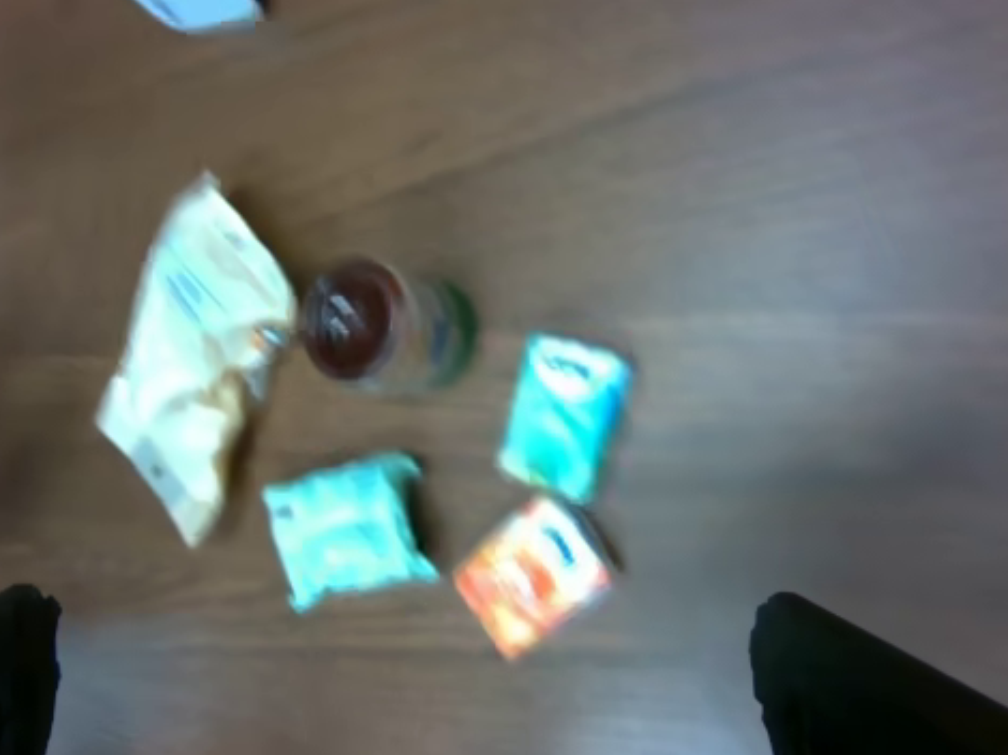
| width of the teal packet at pixel <577, 376> in scene (centimeters) | 5.1 |
| the teal packet at pixel <577, 376> estimated length (centimeters) | 7.5 |
